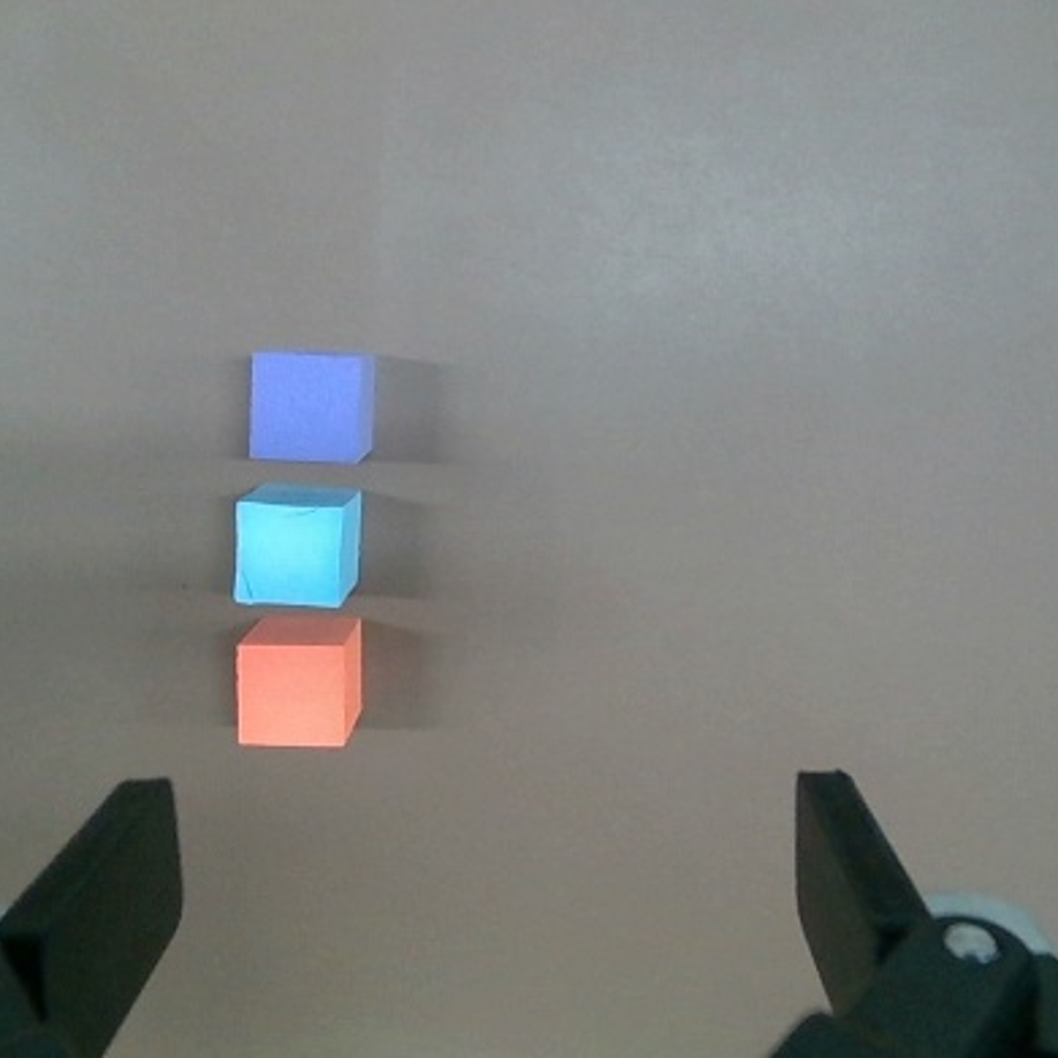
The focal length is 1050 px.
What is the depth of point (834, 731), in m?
0.671
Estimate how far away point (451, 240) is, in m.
0.635
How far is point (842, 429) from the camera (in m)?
0.650
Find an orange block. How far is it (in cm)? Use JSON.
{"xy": [299, 663], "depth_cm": 60.4}
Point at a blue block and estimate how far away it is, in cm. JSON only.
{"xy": [294, 530], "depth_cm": 59.2}
